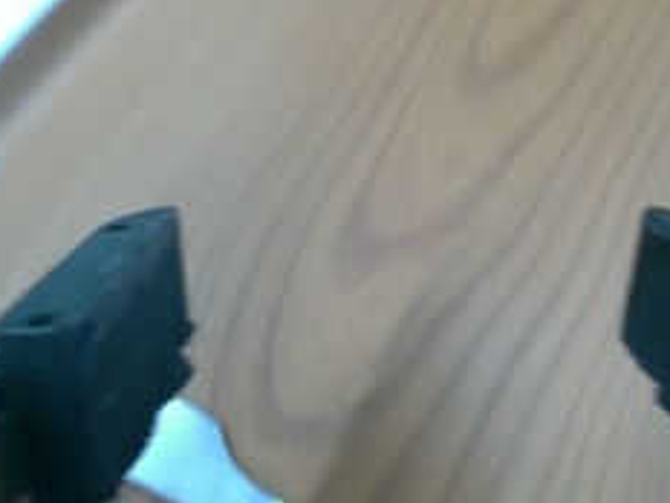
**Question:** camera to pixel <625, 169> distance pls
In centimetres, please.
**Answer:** 19.2 centimetres.

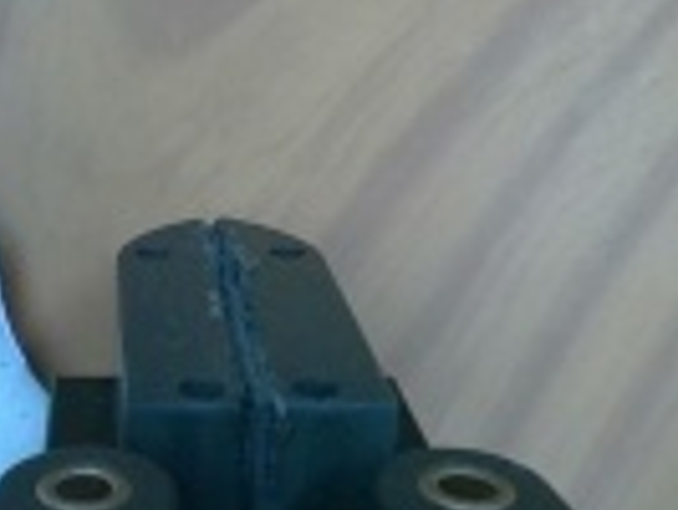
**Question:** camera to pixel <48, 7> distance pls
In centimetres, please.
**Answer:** 11.2 centimetres.

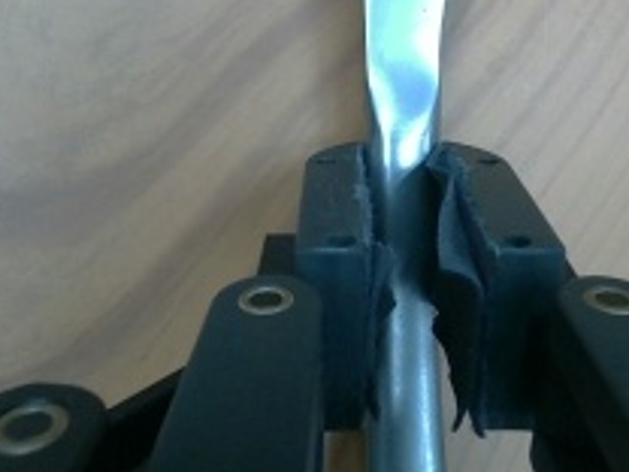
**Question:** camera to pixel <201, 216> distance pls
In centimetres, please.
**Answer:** 10.9 centimetres.

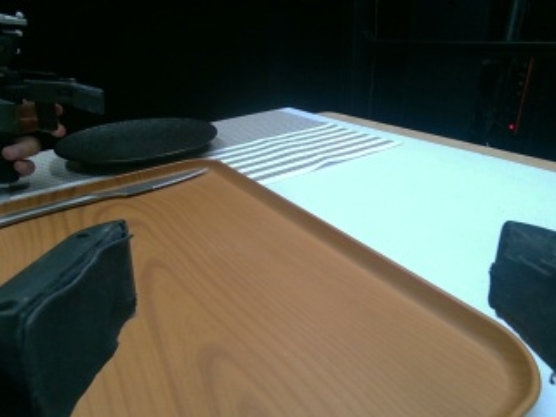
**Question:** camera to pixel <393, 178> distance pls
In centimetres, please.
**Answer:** 40.6 centimetres.

